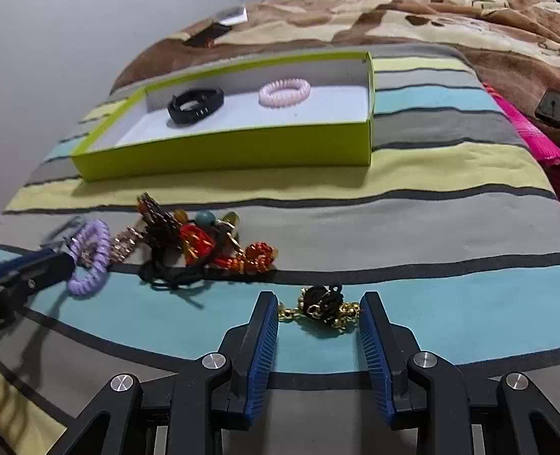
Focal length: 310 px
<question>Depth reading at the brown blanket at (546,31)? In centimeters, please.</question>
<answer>51.8 cm</answer>
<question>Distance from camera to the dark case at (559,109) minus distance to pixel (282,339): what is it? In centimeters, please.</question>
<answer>18.8 cm</answer>
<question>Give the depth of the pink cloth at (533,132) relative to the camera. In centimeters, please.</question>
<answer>29.1 cm</answer>
